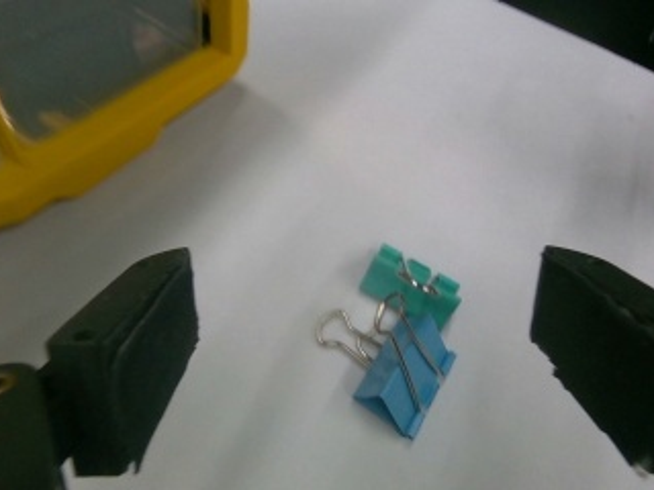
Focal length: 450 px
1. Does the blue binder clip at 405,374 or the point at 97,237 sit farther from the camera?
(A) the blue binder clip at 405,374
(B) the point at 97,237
B
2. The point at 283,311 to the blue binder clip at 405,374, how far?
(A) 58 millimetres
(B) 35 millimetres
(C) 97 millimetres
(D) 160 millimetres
A
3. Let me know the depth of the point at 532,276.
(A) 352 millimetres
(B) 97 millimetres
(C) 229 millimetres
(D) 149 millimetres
C
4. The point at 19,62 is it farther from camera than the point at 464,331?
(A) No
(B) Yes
A
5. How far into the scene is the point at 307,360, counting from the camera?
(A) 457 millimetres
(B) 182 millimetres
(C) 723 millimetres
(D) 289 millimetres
B
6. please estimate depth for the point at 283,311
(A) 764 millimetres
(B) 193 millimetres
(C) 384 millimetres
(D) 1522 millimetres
B
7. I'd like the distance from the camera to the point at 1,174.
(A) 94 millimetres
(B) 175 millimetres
B
